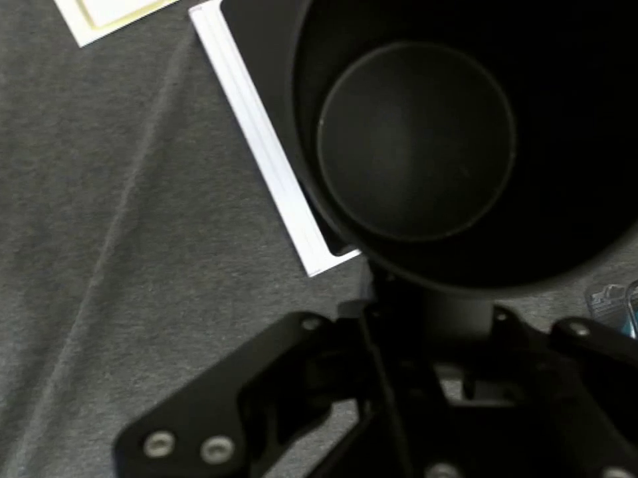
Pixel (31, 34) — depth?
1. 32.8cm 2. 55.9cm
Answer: 1.
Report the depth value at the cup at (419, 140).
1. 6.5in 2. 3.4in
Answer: 1.
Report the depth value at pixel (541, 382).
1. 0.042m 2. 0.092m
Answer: 2.
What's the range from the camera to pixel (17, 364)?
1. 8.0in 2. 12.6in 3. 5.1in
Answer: 2.
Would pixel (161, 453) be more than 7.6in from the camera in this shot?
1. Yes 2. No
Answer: 2.
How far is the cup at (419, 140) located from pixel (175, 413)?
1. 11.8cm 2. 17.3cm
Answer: 1.
